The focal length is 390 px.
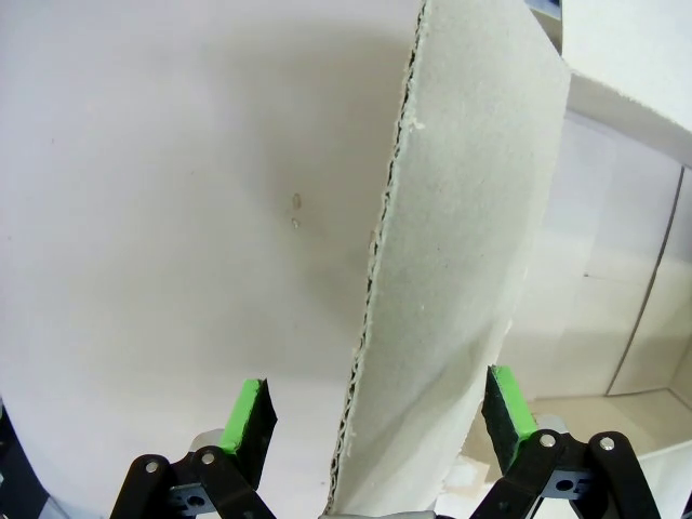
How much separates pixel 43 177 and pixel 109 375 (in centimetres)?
17.5

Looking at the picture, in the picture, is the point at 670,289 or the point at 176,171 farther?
the point at 670,289

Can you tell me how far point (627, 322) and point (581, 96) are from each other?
0.24 meters

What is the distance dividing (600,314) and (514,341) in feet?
0.30

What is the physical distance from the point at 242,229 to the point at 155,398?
175 mm

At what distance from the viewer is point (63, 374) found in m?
0.29

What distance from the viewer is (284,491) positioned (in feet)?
1.14

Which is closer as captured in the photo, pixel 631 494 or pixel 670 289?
pixel 631 494

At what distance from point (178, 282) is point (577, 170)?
308mm

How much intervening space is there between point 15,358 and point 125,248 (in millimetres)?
199

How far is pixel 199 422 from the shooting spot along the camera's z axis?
12.24 inches

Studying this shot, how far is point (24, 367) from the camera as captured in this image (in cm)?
28.5

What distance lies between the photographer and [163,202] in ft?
0.81

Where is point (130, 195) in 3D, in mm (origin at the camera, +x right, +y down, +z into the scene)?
(-150, -49, 242)

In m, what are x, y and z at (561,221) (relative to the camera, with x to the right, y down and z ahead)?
(0.165, -0.034, 0.268)

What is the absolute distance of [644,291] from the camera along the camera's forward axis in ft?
0.98

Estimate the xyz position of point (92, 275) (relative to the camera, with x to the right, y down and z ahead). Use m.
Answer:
(-0.195, 0.007, 0.259)

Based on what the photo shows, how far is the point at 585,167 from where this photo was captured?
0.835 feet

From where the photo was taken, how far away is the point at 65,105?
0.21m

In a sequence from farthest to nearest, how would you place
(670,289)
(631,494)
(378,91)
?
(670,289) → (378,91) → (631,494)

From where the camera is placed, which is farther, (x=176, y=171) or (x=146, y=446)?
(x=146, y=446)

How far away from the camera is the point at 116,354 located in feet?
0.93

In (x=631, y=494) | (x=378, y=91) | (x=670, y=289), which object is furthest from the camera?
(x=670, y=289)
